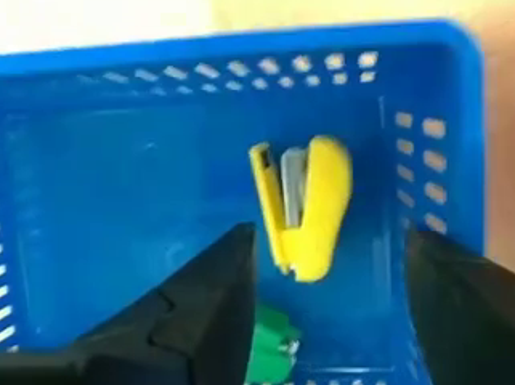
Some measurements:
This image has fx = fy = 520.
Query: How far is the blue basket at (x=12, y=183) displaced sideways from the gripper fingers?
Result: For the blue basket: 3.9 inches left.
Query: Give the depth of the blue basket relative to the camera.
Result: It's 6.6 inches away.
